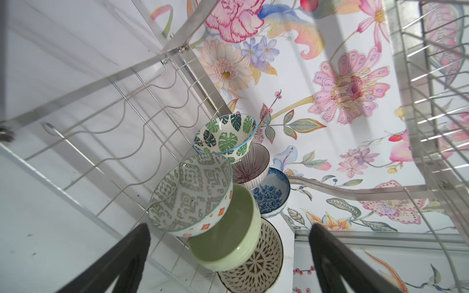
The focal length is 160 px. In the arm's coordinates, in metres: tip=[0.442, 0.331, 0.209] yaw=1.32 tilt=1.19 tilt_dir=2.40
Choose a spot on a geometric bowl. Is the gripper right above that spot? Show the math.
Geometric bowl: at (198, 182)
Where the gripper would land: (108, 233)
Offset right in the image ≈ 0.093 m
Offset up in the image ≈ 0.068 m
Image right, in the arm's axes = (cos(yaw), sin(yaw)) = (cos(1.32), sin(1.32)) = (0.248, 0.969)
Image up, in the arm's axes = (-sin(yaw), cos(yaw)) = (-0.969, 0.248)
Move = offset right · image right + offset up · image up = 0.093 · (0.248, 0.969) + 0.068 · (-0.969, 0.248) = (-0.043, 0.107) m
Goal = tip + move = (0.442, 0.331) + (-0.043, 0.107) = (0.399, 0.438) m
Length of the move = √((-0.043)² + 0.107²) = 0.115 m
Lined up (within 0.02 m)? 0.115 ≥ 0.02, so no
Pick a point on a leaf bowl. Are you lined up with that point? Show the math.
Leaf bowl: at (226, 137)
Where the gripper would land: (108, 233)
Offset right in the image ≈ 0.154 m
Offset up in the image ≈ 0.170 m
Image right, in the arm's axes = (cos(yaw), sin(yaw)) = (cos(1.32), sin(1.32)) = (0.248, 0.969)
Image up, in the arm's axes = (-sin(yaw), cos(yaw)) = (-0.969, 0.248)
Move = offset right · image right + offset up · image up = 0.154 · (0.248, 0.969) + 0.170 · (-0.969, 0.248) = (-0.127, 0.191) m
Goal = tip + move = (0.442, 0.331) + (-0.127, 0.191) = (0.315, 0.522) m
Length of the move = √((-0.127)² + 0.191²) = 0.229 m
Lined up (within 0.02 m)? 0.229 ≥ 0.02, so no
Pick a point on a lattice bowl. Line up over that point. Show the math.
Lattice bowl: at (259, 266)
Where the gripper would land: (108, 233)
Offset right in the image ≈ 0.181 m
Offset up in the image ≈ -0.043 m
Image right, in the arm's axes = (cos(yaw), sin(yaw)) = (cos(1.32), sin(1.32)) = (0.248, 0.969)
Image up, in the arm's axes = (-sin(yaw), cos(yaw)) = (-0.969, 0.248)
Move = offset right · image right + offset up · image up = 0.181 · (0.248, 0.969) + (-0.043) · (-0.969, 0.248) = (0.087, 0.165) m
Goal = tip + move = (0.442, 0.331) + (0.087, 0.165) = (0.529, 0.496) m
Length of the move = √(0.087² + 0.165²) = 0.187 m
Lined up already (within 0.02 m)? 0.187 ≥ 0.02, so no
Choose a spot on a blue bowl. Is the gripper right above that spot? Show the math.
Blue bowl: at (271, 193)
Where the gripper would land: (108, 233)
Offset right in the image ≈ 0.292 m
Offset up in the image ≈ 0.076 m
Image right, in the arm's axes = (cos(yaw), sin(yaw)) = (cos(1.32), sin(1.32)) = (0.248, 0.969)
Image up, in the arm's axes = (-sin(yaw), cos(yaw)) = (-0.969, 0.248)
Move = offset right · image right + offset up · image up = 0.292 · (0.248, 0.969) + 0.076 · (-0.969, 0.248) = (-0.001, 0.302) m
Goal = tip + move = (0.442, 0.331) + (-0.001, 0.302) = (0.441, 0.633) m
Length of the move = √((-0.001)² + 0.302²) = 0.302 m
Lined up (within 0.02 m)? 0.302 ≥ 0.02, so no
